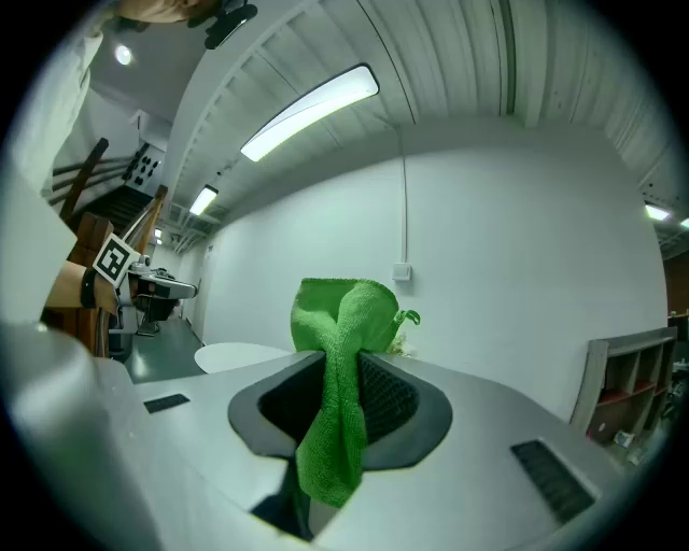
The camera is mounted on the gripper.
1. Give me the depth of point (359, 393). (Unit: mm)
95
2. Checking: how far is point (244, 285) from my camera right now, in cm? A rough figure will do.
162
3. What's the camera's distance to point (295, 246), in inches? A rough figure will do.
50
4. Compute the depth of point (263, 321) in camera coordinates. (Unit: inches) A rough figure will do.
52
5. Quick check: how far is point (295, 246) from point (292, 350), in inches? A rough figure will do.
31
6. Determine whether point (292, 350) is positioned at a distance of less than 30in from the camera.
nope
